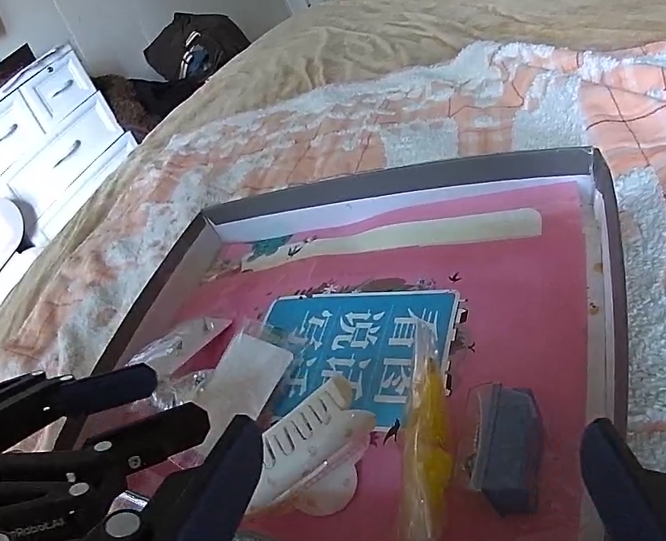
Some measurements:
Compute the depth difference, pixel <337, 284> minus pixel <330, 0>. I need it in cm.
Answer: -115.6 cm
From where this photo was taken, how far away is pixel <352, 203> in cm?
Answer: 33.9 cm
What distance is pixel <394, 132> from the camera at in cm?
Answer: 43.6 cm
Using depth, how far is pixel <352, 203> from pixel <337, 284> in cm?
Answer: 6.6 cm
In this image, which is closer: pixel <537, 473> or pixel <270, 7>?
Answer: pixel <537, 473>
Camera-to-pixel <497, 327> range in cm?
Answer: 23.0 cm
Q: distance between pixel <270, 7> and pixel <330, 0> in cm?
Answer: 185.2 cm
